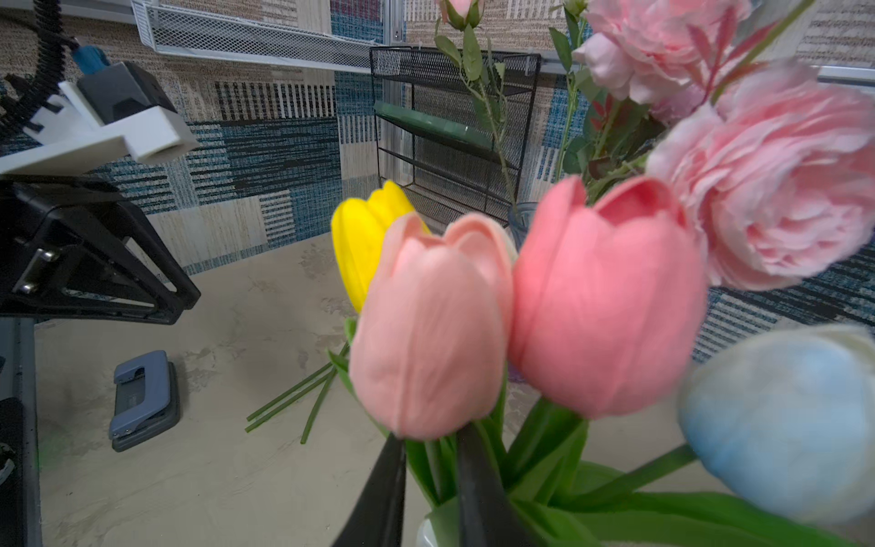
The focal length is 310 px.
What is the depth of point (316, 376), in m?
0.43
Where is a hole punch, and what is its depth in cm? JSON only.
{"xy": [142, 402], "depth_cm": 36.0}
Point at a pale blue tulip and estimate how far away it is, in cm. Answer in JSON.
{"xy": [780, 427], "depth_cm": 6.5}
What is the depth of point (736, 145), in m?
0.10
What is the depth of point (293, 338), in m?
0.48
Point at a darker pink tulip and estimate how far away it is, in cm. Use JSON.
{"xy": [602, 304], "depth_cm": 5.4}
